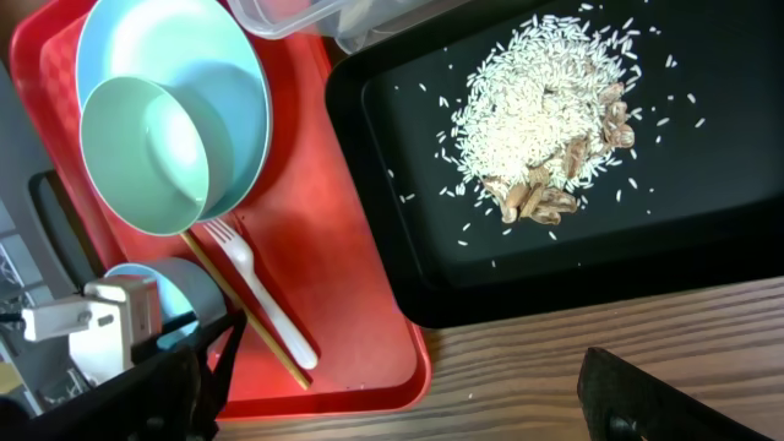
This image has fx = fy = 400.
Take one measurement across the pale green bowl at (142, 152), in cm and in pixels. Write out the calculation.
True size ≈ 12.0 cm
Opposite edges: (107, 80), (182, 230)
Size in pixels = sqrt((182 - 107)^2 + (230 - 80)^2) = 168 px
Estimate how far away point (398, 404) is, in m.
0.331
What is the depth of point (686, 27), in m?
0.216
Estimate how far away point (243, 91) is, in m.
0.301
